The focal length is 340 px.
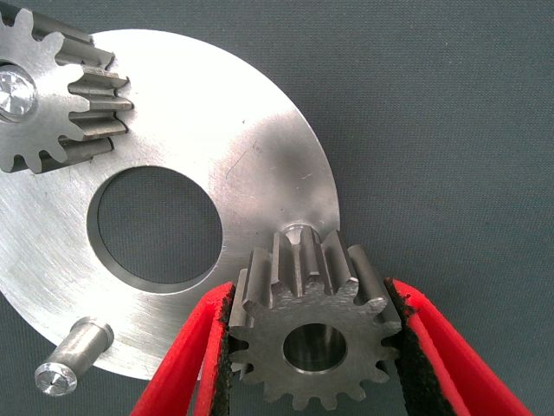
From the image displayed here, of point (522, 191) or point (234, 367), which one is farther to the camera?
point (522, 191)

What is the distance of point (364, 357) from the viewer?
3.17 inches

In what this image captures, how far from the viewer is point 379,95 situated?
0.387ft

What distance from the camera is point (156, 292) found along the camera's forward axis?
0.134 metres

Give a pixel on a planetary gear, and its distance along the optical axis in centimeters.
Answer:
(306, 334), 8.8 centimeters

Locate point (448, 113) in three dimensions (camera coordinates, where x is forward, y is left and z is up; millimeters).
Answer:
(120, -61, 37)

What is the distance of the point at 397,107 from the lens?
11.9cm

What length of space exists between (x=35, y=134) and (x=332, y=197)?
9.3 centimetres

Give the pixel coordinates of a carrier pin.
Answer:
(296, 232)

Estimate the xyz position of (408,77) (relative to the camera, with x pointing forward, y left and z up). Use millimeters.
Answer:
(116, -45, 48)

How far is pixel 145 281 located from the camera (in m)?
0.137

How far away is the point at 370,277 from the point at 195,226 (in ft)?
0.246

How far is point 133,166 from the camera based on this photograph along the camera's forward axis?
119mm

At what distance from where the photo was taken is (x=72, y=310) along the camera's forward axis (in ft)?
0.440

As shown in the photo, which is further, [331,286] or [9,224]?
[9,224]

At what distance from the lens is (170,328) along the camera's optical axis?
138 millimetres

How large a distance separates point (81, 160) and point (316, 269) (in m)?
0.082

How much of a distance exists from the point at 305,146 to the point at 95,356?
0.370 feet

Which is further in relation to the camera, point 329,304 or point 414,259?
point 414,259
